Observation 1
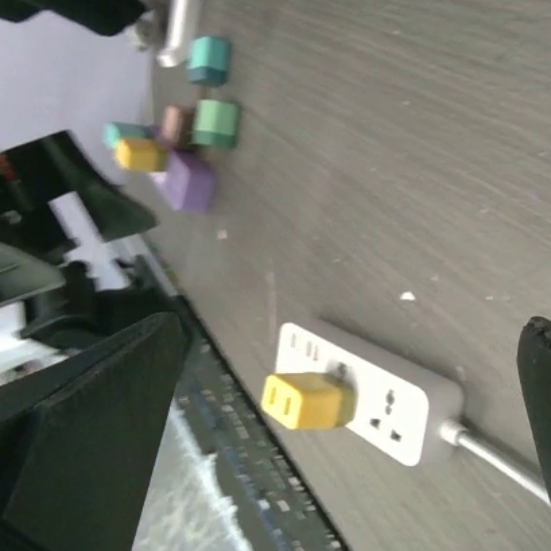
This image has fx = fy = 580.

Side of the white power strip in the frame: right.
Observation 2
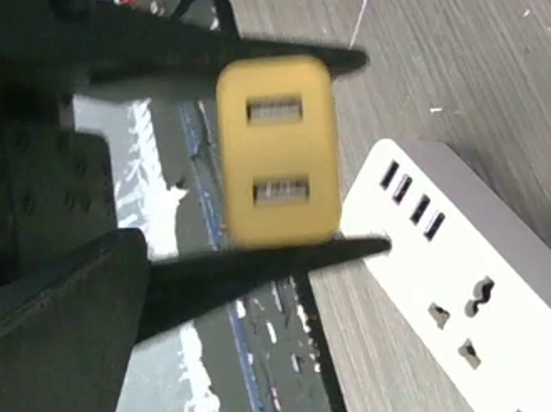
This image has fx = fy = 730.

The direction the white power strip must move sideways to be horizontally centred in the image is left.
